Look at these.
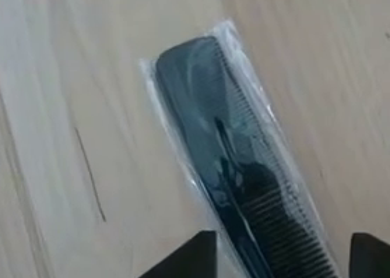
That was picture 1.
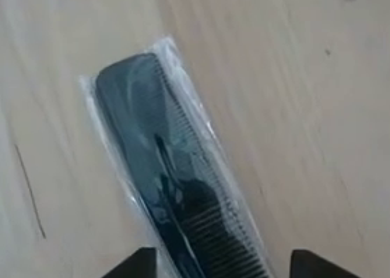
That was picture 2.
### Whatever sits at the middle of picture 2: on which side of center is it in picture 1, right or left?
right

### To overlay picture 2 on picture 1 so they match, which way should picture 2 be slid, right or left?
right

